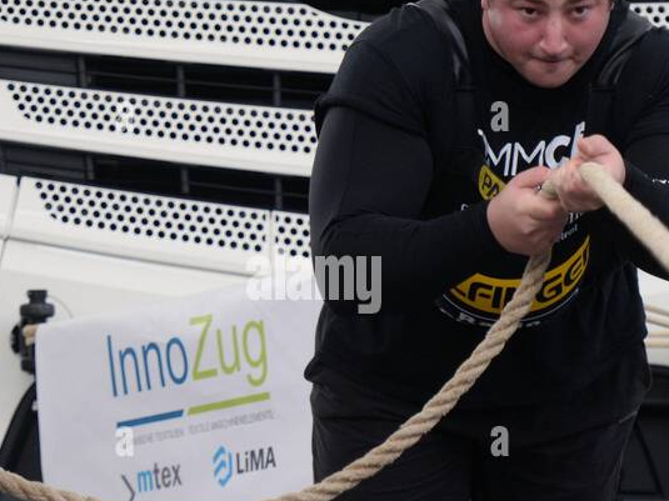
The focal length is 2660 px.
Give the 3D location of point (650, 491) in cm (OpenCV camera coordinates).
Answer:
(69, 52, 578)

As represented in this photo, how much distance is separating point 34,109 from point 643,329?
1459mm

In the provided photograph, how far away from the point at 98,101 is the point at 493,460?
126 centimetres

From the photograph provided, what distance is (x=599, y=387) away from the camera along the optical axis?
5.13 metres

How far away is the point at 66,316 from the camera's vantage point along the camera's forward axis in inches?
222

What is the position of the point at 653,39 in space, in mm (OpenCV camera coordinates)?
(597, -395, 5009)

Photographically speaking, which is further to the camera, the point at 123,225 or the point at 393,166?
the point at 123,225

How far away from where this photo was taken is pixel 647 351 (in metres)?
5.75

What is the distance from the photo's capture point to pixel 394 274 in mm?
4643

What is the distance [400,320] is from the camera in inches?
199

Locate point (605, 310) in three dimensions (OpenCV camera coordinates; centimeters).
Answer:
(52, 11, 508)

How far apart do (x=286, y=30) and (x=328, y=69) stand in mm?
130

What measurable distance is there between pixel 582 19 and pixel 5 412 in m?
1.65

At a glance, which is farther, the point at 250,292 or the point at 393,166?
the point at 250,292

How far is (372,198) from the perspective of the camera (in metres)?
4.79

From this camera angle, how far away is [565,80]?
4868mm

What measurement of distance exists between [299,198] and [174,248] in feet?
0.99

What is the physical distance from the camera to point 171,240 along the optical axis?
579 centimetres

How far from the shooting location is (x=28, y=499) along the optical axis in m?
4.91

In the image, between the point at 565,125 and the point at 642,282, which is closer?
the point at 565,125

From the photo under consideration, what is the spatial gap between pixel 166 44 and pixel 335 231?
1.19 m
